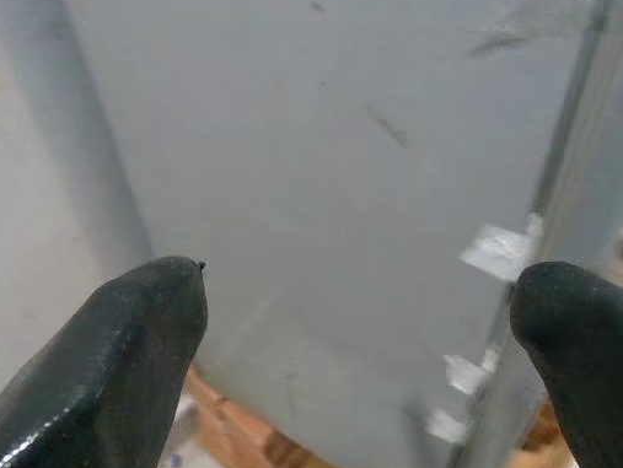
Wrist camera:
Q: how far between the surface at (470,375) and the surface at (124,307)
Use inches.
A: It's about 13.1 inches.
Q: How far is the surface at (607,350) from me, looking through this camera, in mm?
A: Close to 73 millimetres.
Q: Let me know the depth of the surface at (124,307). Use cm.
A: Maybe 7.3 centimetres.
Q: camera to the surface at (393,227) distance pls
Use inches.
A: Roughly 13.0 inches.
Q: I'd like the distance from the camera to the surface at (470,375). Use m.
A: It's about 0.359 metres away.
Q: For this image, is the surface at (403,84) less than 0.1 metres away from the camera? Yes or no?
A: no
